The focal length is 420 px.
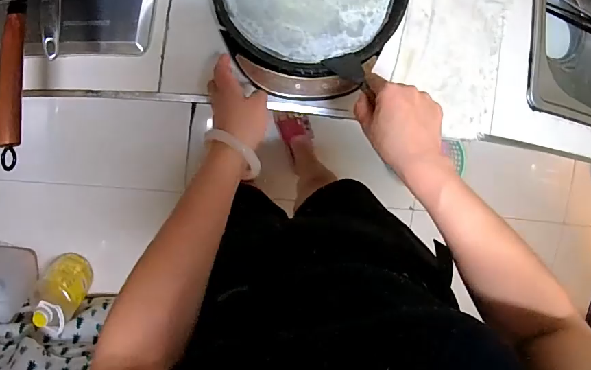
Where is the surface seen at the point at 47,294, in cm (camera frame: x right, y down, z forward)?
(-73.2, 30.6, 105.3)

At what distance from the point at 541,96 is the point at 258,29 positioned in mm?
513

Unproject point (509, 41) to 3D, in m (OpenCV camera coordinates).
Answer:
(0.371, -0.259, 0.642)

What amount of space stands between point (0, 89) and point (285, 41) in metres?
0.376

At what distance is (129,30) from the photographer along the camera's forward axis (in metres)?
0.537

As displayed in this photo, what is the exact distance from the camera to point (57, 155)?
1404mm

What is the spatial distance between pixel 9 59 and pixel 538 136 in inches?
32.75

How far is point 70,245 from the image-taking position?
1.235 meters

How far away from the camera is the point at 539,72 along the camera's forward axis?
0.664 meters

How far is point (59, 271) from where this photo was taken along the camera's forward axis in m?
1.156

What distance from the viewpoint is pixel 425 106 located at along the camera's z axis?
0.411 m

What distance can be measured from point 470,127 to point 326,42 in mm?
282

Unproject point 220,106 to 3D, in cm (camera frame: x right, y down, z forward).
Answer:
(-8.3, -8.7, 45.6)

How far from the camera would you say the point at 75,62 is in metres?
0.528

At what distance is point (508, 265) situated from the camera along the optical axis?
0.332 metres

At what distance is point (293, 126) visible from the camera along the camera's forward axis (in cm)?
127.3
